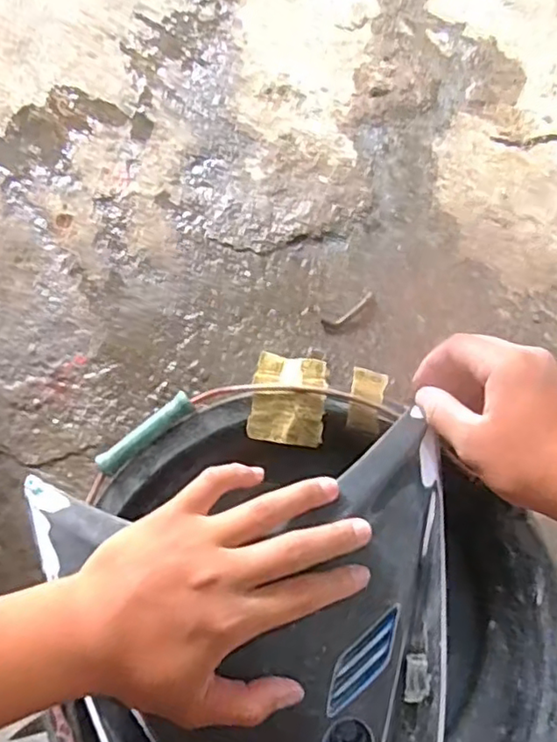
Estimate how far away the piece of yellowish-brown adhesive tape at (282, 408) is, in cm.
42.8
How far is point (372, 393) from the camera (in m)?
0.428
